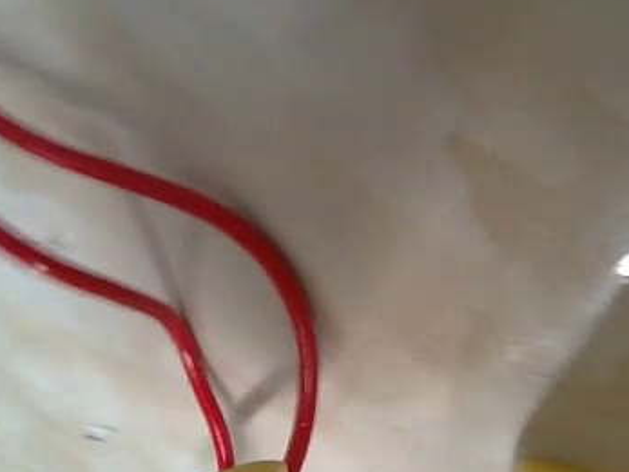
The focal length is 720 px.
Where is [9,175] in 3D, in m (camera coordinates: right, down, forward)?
(-0.042, -0.008, 0.103)

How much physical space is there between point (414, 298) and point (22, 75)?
5.3 centimetres

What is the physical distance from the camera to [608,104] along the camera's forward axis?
5.5cm

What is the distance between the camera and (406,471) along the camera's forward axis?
0.104 m

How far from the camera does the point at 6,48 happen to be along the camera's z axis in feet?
0.282

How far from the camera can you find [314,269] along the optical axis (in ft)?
0.278

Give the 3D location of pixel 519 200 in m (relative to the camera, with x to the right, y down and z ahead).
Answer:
(0.019, -0.003, 0.065)

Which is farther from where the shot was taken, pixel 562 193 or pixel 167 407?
pixel 167 407

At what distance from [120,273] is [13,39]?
36 mm

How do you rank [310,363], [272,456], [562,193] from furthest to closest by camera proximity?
1. [272,456]
2. [310,363]
3. [562,193]

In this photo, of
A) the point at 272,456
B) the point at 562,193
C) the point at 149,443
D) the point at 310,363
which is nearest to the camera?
the point at 562,193

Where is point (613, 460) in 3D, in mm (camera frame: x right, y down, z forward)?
(36, 27, 81)

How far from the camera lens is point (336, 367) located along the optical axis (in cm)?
9.6

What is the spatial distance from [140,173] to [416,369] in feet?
0.134

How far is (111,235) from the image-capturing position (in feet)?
0.330

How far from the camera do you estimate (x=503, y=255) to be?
0.070m

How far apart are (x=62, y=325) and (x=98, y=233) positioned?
0.104ft

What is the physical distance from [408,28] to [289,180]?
0.024 m

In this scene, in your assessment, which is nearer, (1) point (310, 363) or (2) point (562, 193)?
(2) point (562, 193)

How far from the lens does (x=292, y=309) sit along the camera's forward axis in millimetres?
89

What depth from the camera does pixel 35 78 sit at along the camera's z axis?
87 millimetres
